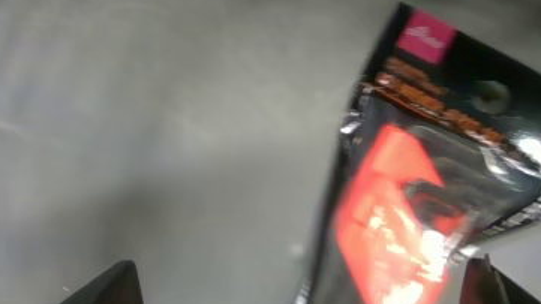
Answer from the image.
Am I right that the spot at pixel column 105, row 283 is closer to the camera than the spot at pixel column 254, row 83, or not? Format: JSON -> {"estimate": true}
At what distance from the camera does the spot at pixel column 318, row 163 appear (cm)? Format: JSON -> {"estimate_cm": 16.9}
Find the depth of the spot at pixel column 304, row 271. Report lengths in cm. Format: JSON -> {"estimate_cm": 17.3}
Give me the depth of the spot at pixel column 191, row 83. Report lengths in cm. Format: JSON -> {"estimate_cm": 16.9}
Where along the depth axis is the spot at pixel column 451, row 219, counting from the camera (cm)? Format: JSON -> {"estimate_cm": 15.1}
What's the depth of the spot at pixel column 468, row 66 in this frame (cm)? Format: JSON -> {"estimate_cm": 15.6}
